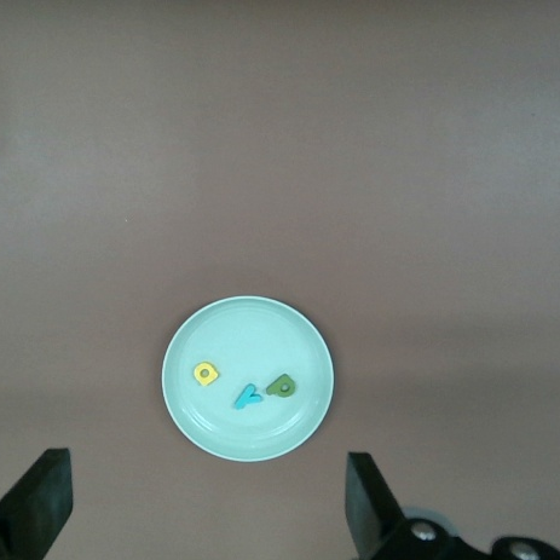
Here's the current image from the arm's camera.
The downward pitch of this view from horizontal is 84°.
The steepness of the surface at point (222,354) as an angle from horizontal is 2°.
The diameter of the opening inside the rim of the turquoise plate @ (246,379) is 18.6 centimetres.
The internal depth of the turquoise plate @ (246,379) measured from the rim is 1.9 centimetres.
